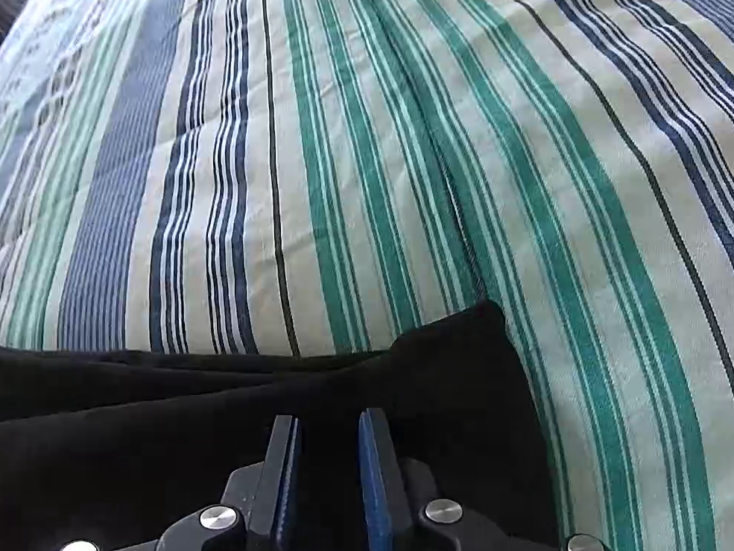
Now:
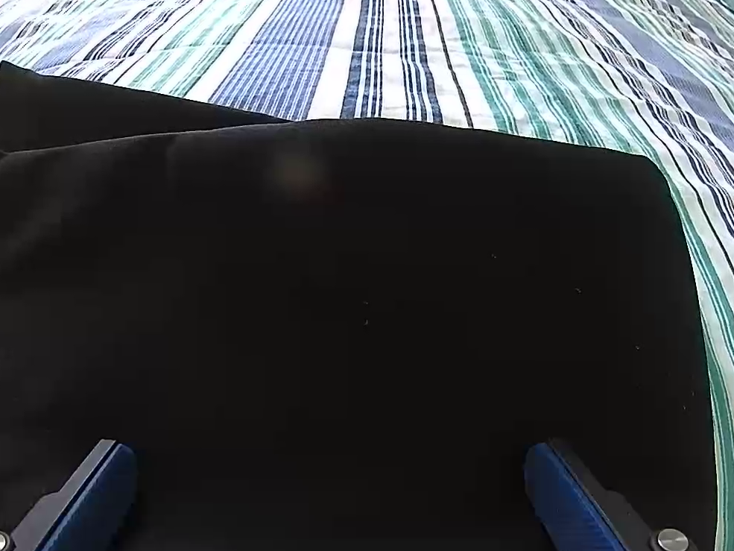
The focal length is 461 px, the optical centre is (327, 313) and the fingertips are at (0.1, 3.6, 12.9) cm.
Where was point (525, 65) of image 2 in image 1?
[368, 35]
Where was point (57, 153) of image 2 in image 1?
out of view
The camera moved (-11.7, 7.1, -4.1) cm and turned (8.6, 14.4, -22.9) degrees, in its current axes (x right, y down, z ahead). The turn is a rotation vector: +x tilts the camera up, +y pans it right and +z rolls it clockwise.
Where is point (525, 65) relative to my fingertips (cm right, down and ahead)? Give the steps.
Match in image 1: (368, 35)
Lens distortion: too large to triangulate
Depth by eye ≈ 25.0 cm
Right of the camera ≈ 13.0 cm
Down from the camera ≈ -16.3 cm
Offset = (right, down, depth) - fingertips = (13.0, -16.3, 25.0) - (0.1, 3.6, 12.9) = (12.9, -19.9, 12.1) cm
Between the fingers? no
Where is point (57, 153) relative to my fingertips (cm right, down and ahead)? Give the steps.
Match in image 1: out of view, so can't triangulate
Depth by eye ≈ 15.3 cm
Right of the camera ≈ -10.8 cm
Down from the camera ≈ -6.4 cm
Offset = (right, down, depth) - fingertips = (-10.8, -6.4, 15.3) - (0.1, 3.6, 12.9) = (-10.9, -10.0, 2.4) cm
Between the fingers? no
